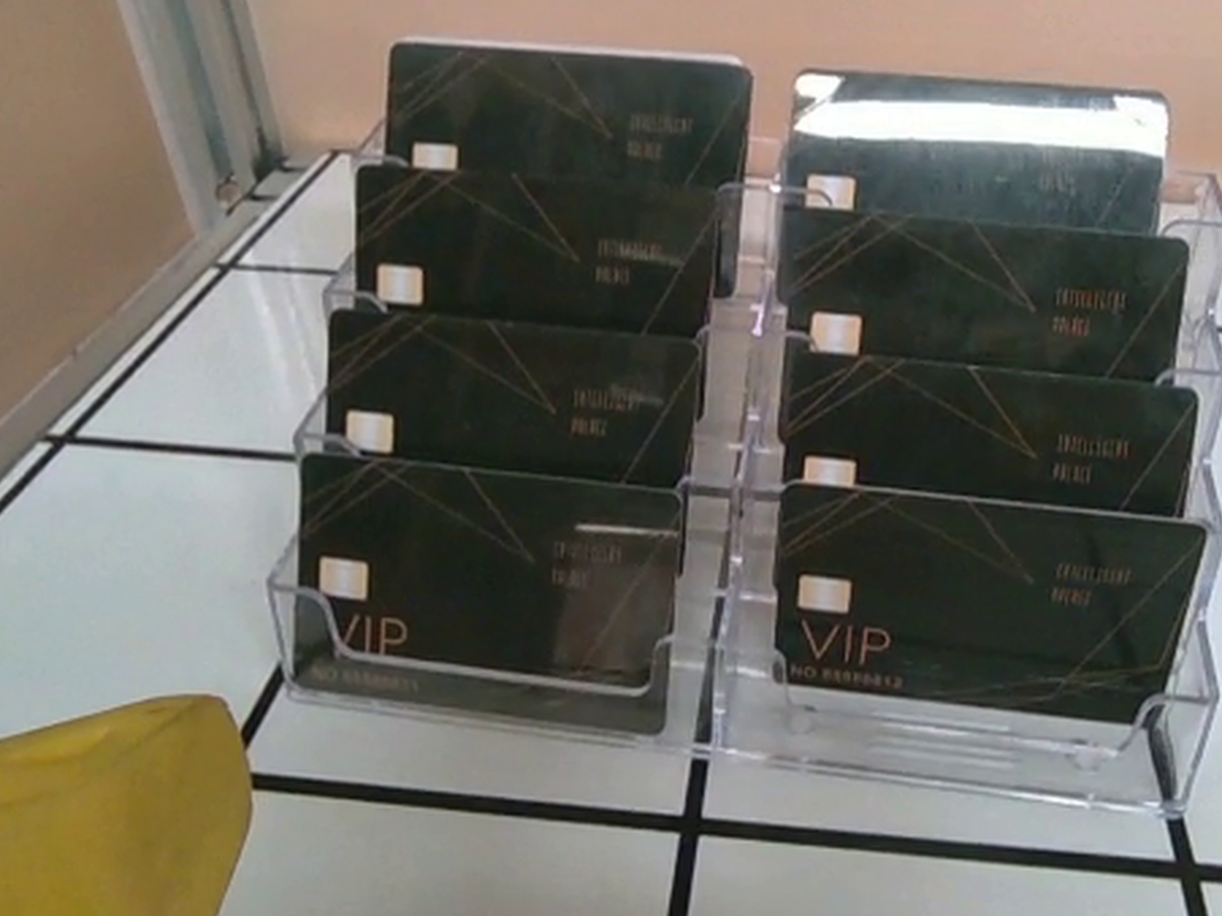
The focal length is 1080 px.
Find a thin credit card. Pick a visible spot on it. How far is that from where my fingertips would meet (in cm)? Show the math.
Where the fingertips would meet: at (772, 754), depth ≈ 9.4 cm
Thin credit card: at (1028, 437), depth ≈ 22.8 cm
Forward = object depth − fingertip depth = 22.8 − 9.4 = 13.4 cm
Right of the fingertips ≈ 5.6 cm
Down from the fingertips ≈ -1.9 cm
Straight-line distance = √(forward² + right² + down²) = √(13.4² + 5.6² + (-1.9)²) = 14.6 cm
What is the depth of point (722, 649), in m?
0.252
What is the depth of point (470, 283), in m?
0.249
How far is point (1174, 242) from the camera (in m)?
0.233
